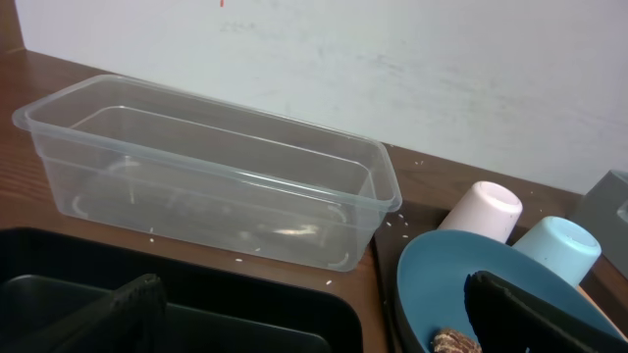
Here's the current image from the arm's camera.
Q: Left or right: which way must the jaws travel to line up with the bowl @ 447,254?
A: right
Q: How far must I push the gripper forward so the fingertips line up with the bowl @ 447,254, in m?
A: ~0.20 m
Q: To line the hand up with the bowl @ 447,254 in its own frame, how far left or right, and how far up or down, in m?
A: right: 0.14 m, down: 0.15 m
